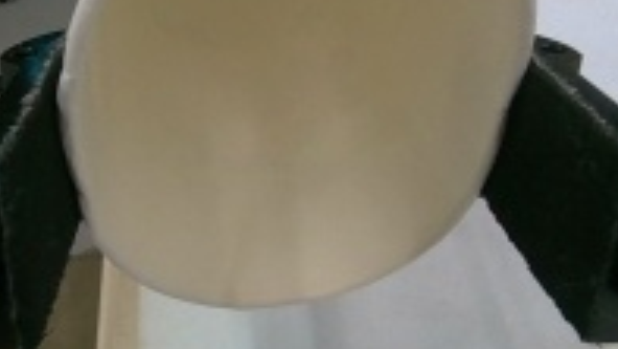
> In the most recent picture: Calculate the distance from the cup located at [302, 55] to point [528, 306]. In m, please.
about 0.143 metres
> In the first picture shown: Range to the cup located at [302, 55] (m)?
about 0.128 metres
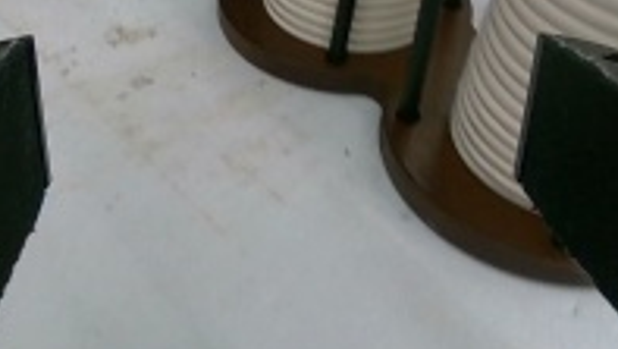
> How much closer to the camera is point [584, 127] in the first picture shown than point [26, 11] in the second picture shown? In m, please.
0.195 metres
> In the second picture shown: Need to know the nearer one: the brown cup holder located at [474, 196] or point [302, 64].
the brown cup holder located at [474, 196]
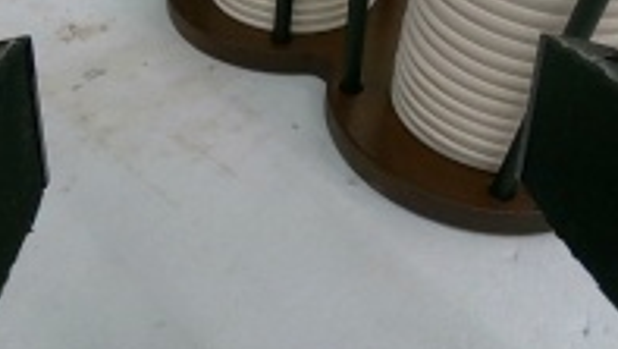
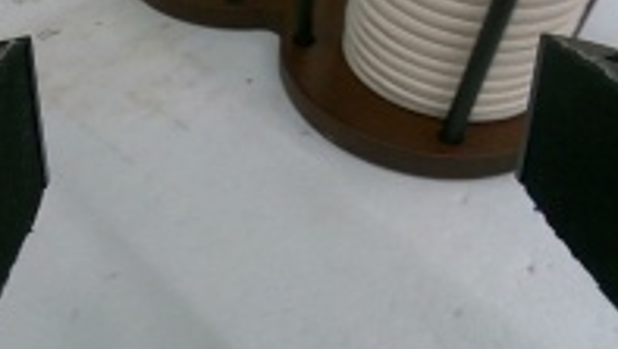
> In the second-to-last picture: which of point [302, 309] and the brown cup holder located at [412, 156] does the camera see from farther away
the brown cup holder located at [412, 156]
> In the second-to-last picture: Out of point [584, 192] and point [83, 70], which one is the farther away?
point [83, 70]
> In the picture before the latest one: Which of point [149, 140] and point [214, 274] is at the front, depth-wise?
point [214, 274]
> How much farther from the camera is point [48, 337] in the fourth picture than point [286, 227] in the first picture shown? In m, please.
0.065 metres
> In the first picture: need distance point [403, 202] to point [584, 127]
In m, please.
about 0.031 metres
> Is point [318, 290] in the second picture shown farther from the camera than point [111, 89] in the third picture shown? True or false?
false
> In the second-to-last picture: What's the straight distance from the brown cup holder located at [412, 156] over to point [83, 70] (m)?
about 0.131 metres
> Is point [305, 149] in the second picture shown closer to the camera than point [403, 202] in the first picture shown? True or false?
false
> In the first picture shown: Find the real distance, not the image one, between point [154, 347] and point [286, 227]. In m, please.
about 0.136 metres
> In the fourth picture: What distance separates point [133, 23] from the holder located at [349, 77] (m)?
about 0.092 metres
